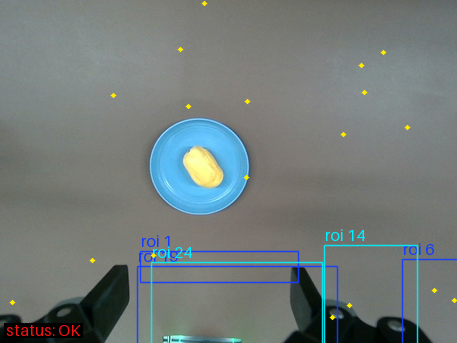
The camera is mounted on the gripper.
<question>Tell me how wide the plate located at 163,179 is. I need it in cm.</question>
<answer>20.1 cm</answer>
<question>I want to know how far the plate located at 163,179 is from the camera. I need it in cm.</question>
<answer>57.2 cm</answer>
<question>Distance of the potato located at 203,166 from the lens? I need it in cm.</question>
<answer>52.7 cm</answer>
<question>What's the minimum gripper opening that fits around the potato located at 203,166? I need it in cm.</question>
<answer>5.6 cm</answer>
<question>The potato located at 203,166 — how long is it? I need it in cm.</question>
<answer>8.8 cm</answer>
